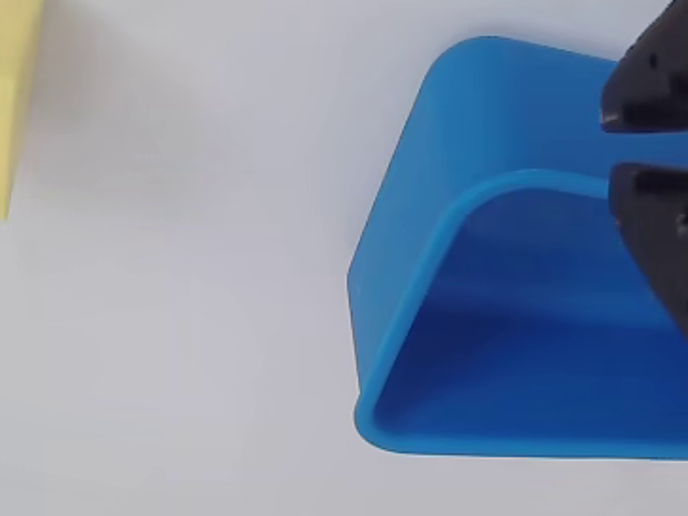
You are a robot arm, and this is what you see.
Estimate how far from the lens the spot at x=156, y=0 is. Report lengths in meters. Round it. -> About 0.24 meters.
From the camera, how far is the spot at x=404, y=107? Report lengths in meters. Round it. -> About 0.27 meters from the camera.
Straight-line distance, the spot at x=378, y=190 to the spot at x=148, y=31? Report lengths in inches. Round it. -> It comes to 4 inches.
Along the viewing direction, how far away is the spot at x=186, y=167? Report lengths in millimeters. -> Somewhere near 274 millimeters.
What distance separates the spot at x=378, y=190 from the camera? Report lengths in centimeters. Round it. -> Close to 29 centimeters.
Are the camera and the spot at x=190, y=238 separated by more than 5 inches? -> Yep.
